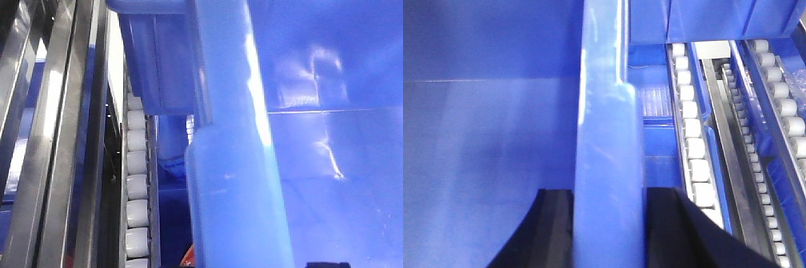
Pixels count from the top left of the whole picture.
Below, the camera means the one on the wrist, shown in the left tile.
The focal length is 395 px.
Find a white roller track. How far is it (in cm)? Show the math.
Position in the image: (138, 216)
Edge pixels: (126, 193), (148, 192)
Apparent size = √((148 − 126)² + (193 − 192)²) = 22 px
True size ≈ 2.5 cm
Distance = focal length × true size / apparent size = 395 × 2.5 / 22 = 44.9 cm
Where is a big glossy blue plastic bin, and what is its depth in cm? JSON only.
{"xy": [399, 240], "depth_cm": 29.1}
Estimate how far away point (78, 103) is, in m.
0.501
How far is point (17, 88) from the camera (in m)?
0.469
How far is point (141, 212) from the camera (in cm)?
44.4
